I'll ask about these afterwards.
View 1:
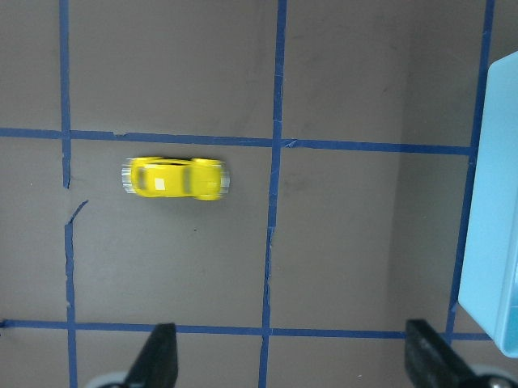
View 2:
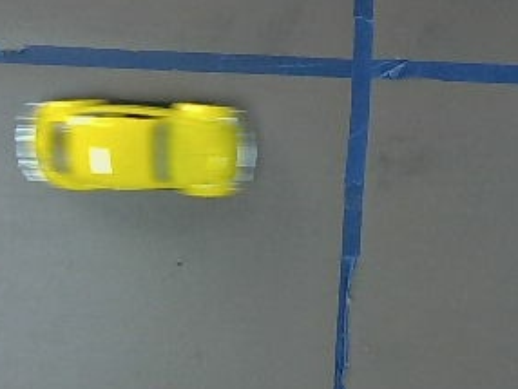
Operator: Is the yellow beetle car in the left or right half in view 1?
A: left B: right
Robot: A
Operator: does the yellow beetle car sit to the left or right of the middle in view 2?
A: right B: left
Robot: B
